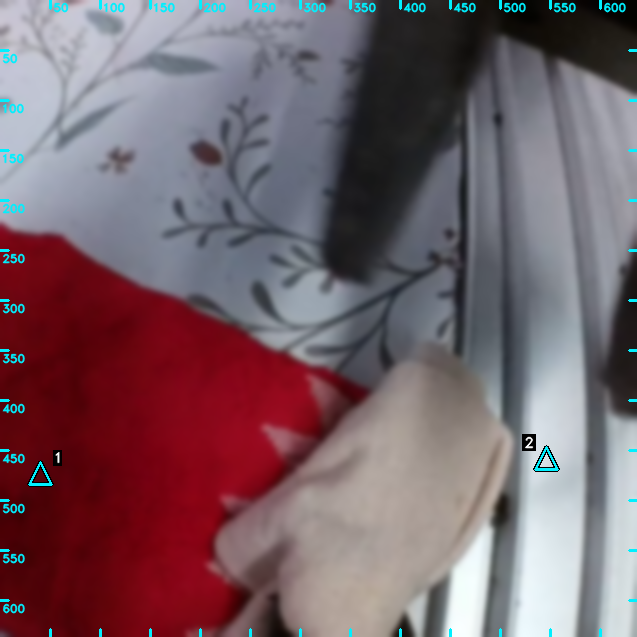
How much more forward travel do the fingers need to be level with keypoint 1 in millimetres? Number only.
8
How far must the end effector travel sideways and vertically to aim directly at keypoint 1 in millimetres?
left: 59 / up: 29
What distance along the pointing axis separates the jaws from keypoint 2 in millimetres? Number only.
42
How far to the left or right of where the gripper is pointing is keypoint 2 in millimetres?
right: 53
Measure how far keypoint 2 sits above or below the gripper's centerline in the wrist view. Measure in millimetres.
up: 8
